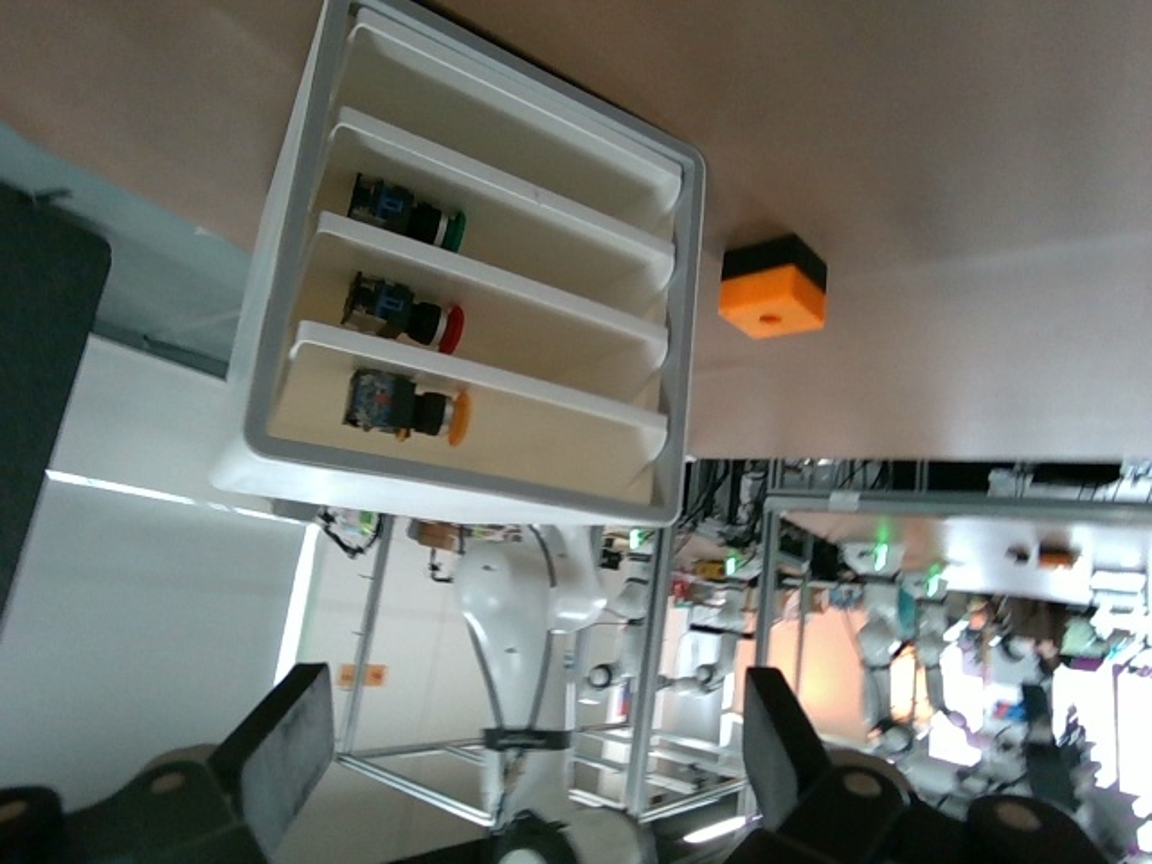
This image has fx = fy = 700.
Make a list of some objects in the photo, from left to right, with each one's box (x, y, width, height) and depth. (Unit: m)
white divided tray: [214, 0, 488, 524], 0.482 m
orange and black block: [718, 234, 110, 104], 0.631 m

